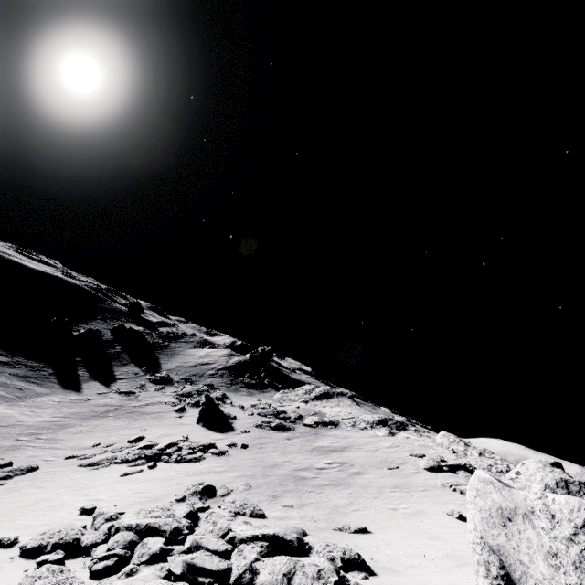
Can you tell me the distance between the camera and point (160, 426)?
23438mm

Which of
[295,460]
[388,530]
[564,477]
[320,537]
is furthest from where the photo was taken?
[295,460]

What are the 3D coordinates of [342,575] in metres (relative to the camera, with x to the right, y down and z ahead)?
(1.04, 5.90, 6.10)

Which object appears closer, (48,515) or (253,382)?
(48,515)

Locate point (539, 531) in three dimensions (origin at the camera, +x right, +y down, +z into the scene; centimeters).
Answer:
(345, 334, 409)

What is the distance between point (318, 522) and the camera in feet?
31.4

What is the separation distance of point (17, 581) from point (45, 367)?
115ft

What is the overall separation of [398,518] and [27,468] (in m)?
17.7

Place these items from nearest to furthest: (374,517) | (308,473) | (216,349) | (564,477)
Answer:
1. (564,477)
2. (374,517)
3. (308,473)
4. (216,349)

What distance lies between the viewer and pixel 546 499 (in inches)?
163

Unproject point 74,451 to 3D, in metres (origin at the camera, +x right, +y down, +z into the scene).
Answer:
(-13.45, 9.78, 18.05)

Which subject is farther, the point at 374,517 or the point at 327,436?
the point at 327,436

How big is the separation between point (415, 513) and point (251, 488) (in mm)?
6303

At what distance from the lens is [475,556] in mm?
4699

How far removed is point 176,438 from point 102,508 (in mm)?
12100

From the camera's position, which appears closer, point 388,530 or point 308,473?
point 388,530

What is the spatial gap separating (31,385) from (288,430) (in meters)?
25.5

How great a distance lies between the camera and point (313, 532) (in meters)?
8.69

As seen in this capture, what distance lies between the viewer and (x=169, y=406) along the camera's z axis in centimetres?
2911

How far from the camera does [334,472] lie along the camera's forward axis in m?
15.1

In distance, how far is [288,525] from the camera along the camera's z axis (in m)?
8.41

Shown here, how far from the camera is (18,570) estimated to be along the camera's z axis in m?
6.39

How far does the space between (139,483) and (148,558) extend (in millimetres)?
8012
